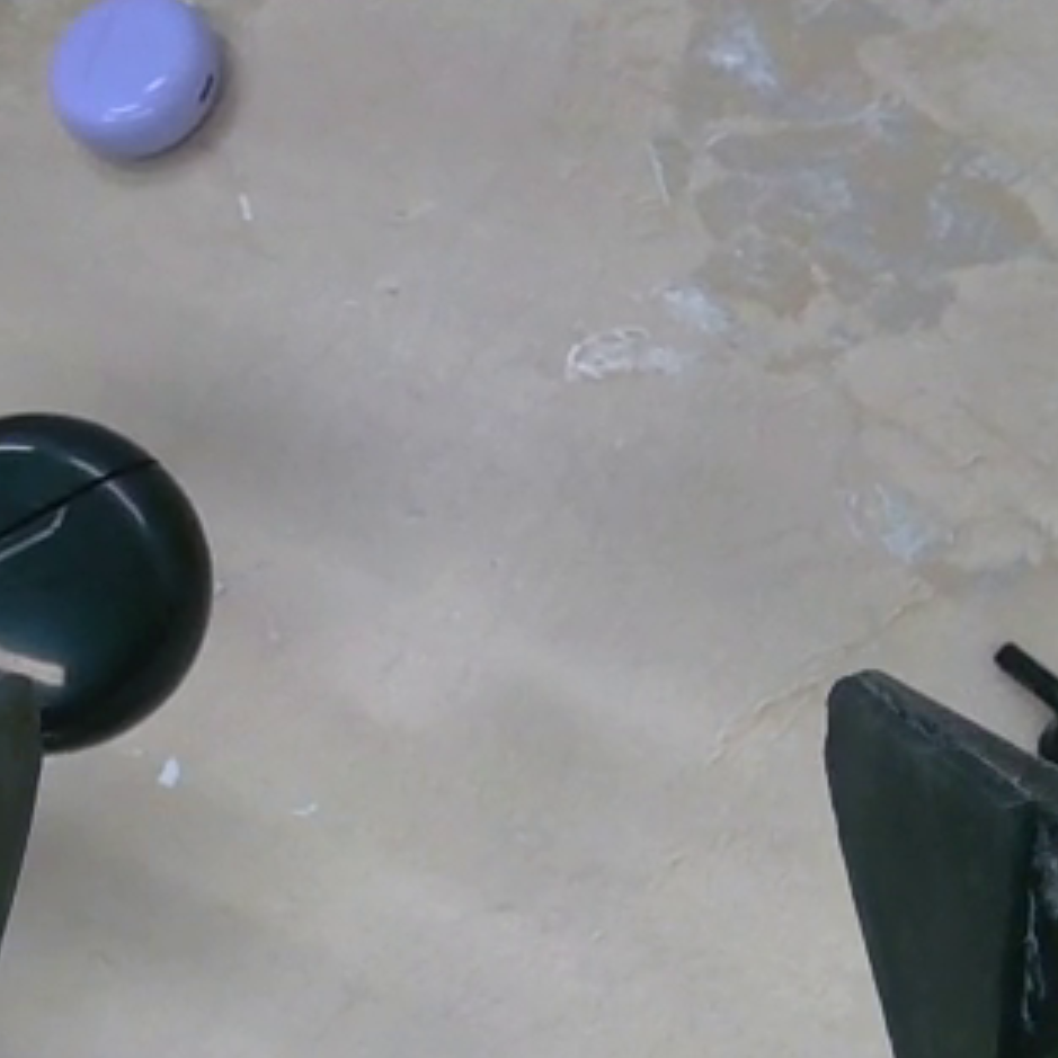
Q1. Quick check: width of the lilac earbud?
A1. Approximately 1.9in

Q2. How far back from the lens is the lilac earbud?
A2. Approximately 14.4in

